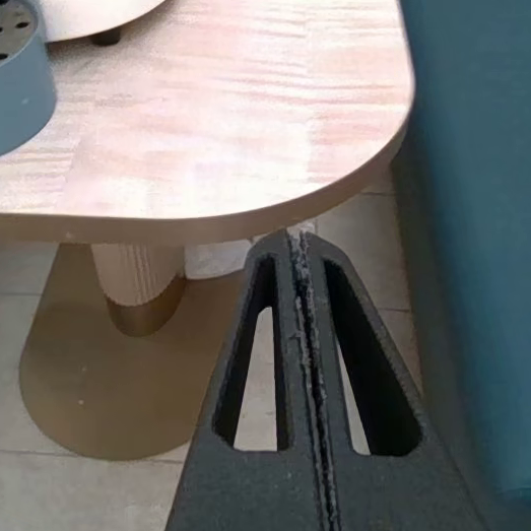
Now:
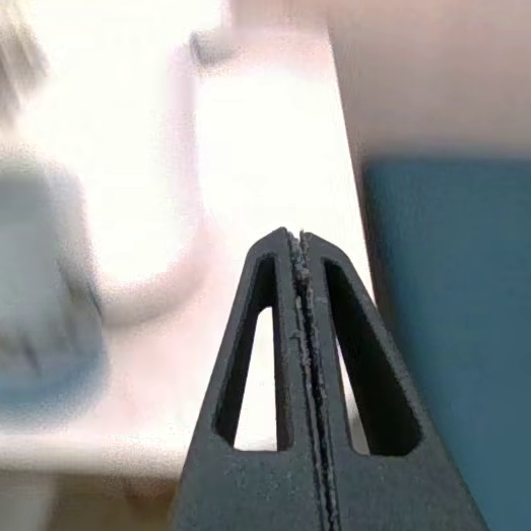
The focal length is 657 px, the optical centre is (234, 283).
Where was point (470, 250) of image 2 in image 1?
[499, 39]
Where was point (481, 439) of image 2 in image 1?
[504, 240]
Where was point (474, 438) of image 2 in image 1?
[496, 239]
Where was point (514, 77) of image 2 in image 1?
out of view
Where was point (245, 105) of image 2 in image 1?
out of view
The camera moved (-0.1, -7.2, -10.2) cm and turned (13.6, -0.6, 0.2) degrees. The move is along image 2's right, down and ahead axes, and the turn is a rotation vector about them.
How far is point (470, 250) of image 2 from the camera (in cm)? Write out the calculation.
Match in image 1: (499, 39)
Lens distortion: small
With the camera's turn undone = (499, 39) rotated by (-13.6, 0.6, -0.2) degrees = (491, 203)
Shift in y = 203 − 250 = -47 px
Pixels from centre = 203 − 283 = -80 px
Depth = (focal length × move down − pixels from centre × move ahead) ÷ shift = (657 × (-7.2) − (-80) × (-10.2)) ÷ (-47) = (-4730.4 − 816) ÷ (-47) = -5546.4 ÷ (-47) = 118.0 cm
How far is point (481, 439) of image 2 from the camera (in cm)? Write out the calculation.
Match in image 1: (504, 240)
Lens distortion: small
With the camera's turn undone = (504, 240) rotated by (-13.6, 0.6, -0.2) degrees = (516, 396)
Shift in y = 396 − 439 = -43 px
Pixels from centre = 396 − 283 = 113 px
Depth = (focal length × move down − pixels from centre × move ahead) ÷ shift = (657 × (-7.2) − 113 × (-10.2)) ÷ (-43) = (-4730.4 − (-1152.6)) ÷ (-43) = -3577.8 ÷ (-43) = 83.2 cm
